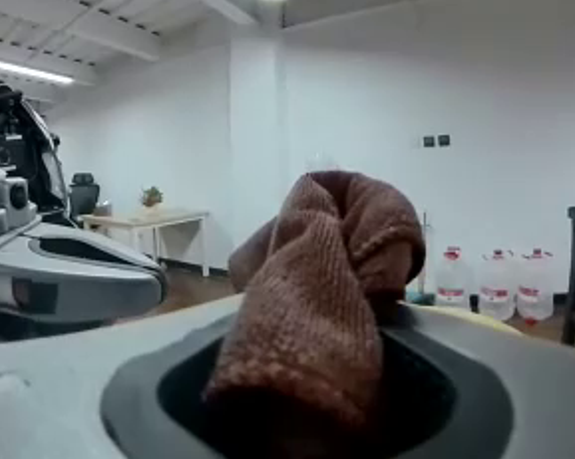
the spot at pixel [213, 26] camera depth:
2.63 metres
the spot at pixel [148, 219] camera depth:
2.59 metres
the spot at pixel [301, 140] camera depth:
2.38 metres
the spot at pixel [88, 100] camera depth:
3.97 metres
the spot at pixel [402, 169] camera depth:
2.09 metres
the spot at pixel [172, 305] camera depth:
2.54 metres
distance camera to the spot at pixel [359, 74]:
2.03 metres
